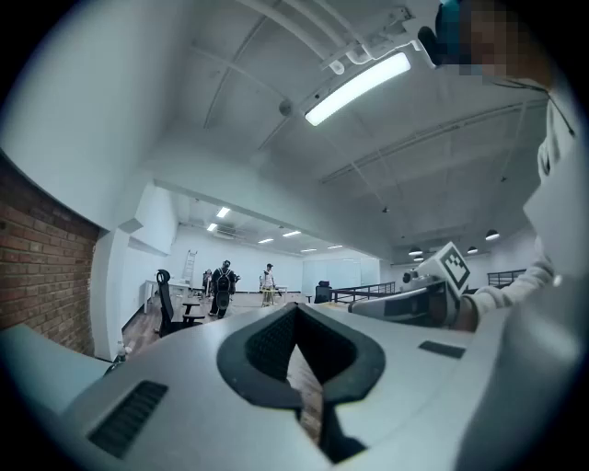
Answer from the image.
closest to cam between the spot at (269,139) and the spot at (179,150)?
the spot at (179,150)

closest to cam between the spot at (179,153) and the spot at (290,224)?
the spot at (179,153)

How far from the spot at (269,139) is the spot at (179,150)? (Unit: feet) Write numbers in words.
four feet

Estimate the distance between the camera and the spot at (282,220). (Unit: feet) Write numbers in words.
eight feet

Depth of the spot at (219,132) from the viewer? (Unit: feet) Write numbers in words.
six feet

I'd like the distance from the camera to the spot at (343,128). (Unit: feet) Write numbers in words.
six feet

In the actual world, the spot at (219,132) is how far from the spot at (343,128)? (Unit: feet) Write numbers in words.
seven feet

